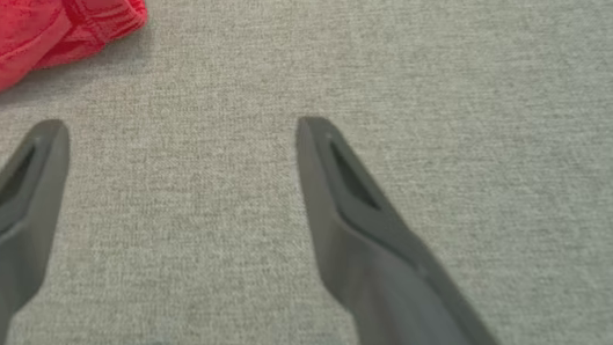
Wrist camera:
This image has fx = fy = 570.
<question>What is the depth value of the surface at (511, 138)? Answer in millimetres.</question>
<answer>203</answer>
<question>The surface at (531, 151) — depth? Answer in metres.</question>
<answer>0.20</answer>
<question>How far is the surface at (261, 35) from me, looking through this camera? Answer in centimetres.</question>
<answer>22</answer>
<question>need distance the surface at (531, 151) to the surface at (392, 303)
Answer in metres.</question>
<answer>0.14</answer>
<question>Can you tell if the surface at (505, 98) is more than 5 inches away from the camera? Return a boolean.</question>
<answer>true</answer>
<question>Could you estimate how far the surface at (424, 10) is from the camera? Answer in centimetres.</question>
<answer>23</answer>
